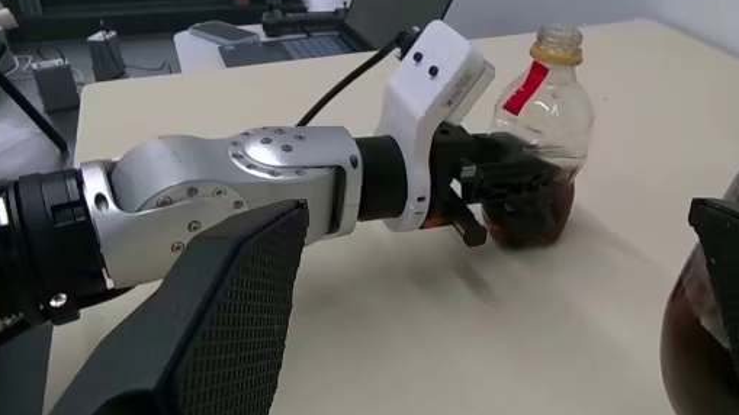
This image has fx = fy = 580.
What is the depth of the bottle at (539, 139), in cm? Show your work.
Actual size ≈ 15.6 cm
Endpoints: (519, 247), (560, 27)
Size in the image = √((560 - 519)² + (247 - 27)²) = 224 px
Distance = focal length × actual size / size in the image = 580 × 15.6 / 224 = 40.4 cm
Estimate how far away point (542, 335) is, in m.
0.34
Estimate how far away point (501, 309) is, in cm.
35.9
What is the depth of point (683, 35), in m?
0.86
